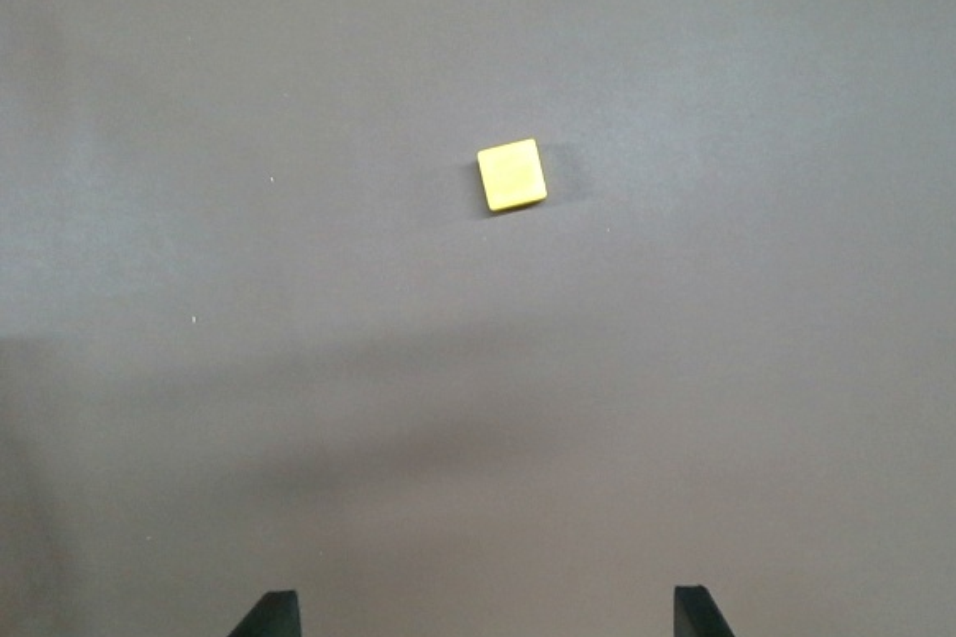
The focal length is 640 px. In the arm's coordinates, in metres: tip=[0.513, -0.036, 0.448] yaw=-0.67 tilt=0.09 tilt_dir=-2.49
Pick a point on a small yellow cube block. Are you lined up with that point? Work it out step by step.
Small yellow cube block: at (513, 176)
Going straight down, the gripper lands at: (523, 335)
Gap right in the image ≈ -0.005 m
Gap up in the image ≈ 0.142 m
Image right, in the arm's axes = (cos(yaw), sin(yaw)) = (cos(-0.67), sin(-0.67)) = (0.784, -0.621)
Image up, in the arm's axes = (-sin(yaw), cos(yaw)) = (0.621, 0.784)
Move = gap right * image right + gap up * image up = -0.005 * (0.784, -0.621) + 0.142 * (0.621, 0.784) = (0.084, 0.114) m
New position = tip + move = (0.513, -0.036) + (0.084, 0.114) = (0.597, 0.078) m
Distance to move = sqrt(0.084^2 + 0.114^2) = 0.142 m
Lined up (within 0.02 m)? 0.142 >= 0.02, so no
